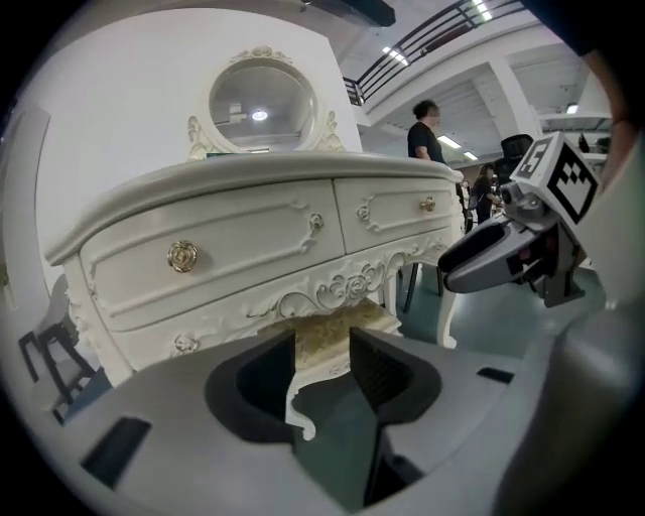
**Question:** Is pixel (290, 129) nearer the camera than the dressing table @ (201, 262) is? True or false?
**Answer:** False.

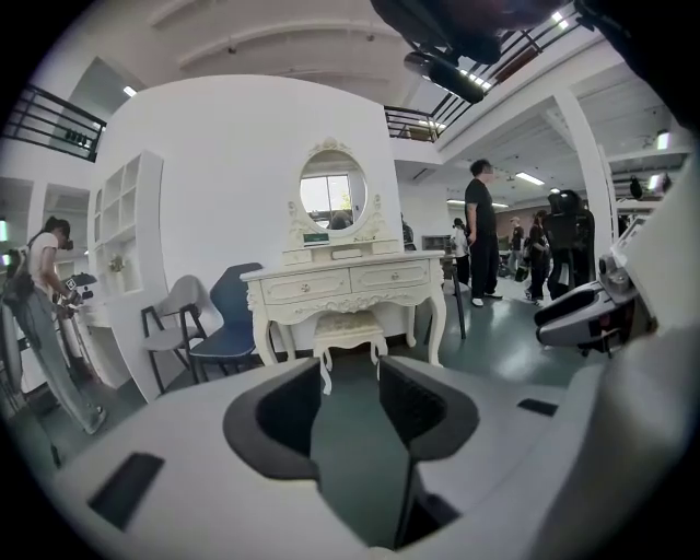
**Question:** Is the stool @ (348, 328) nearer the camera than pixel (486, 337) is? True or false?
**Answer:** True.

